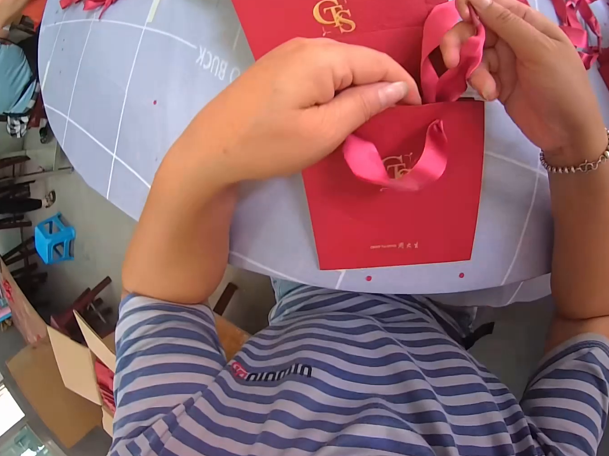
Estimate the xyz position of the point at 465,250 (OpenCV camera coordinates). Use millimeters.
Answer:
(143, 18, 216)

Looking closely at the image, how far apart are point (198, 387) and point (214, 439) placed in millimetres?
45

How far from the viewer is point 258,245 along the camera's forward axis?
0.27 metres

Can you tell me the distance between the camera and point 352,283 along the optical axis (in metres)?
0.25

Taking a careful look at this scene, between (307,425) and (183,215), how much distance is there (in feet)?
0.56

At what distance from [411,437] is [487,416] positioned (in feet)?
0.22

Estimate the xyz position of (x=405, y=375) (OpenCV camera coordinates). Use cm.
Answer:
(8.6, 12.3, 19.9)

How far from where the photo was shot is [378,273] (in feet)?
0.80

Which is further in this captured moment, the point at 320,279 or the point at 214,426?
the point at 320,279

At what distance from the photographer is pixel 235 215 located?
26.4 cm

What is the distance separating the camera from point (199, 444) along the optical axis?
129mm

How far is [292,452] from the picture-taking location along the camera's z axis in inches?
5.45

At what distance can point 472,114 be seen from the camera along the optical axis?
0.15 meters

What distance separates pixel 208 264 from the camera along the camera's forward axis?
23.1 centimetres

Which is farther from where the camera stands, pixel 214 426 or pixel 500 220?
pixel 500 220

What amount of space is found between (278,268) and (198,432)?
16.7cm

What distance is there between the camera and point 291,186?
0.24m

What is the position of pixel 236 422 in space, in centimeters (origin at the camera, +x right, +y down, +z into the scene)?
(-4.6, 13.5, 15.5)

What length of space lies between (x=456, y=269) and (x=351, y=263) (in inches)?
3.95

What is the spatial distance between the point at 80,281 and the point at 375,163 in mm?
2458

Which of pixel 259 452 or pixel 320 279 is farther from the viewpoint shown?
pixel 320 279
